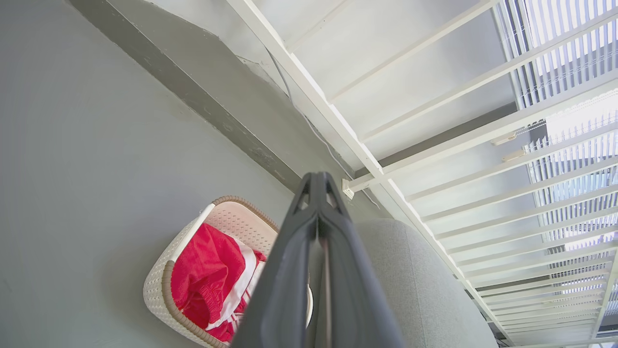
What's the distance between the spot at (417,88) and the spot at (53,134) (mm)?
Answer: They're about 1024mm apart.
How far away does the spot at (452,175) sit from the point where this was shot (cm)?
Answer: The spot at (452,175) sits about 110.1cm away.
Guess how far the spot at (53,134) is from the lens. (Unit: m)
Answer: It's 0.392m away.
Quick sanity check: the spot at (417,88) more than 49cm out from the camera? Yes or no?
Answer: Yes
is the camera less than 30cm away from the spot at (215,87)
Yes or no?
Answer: No
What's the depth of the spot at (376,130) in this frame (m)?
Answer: I'd estimate 0.847m.
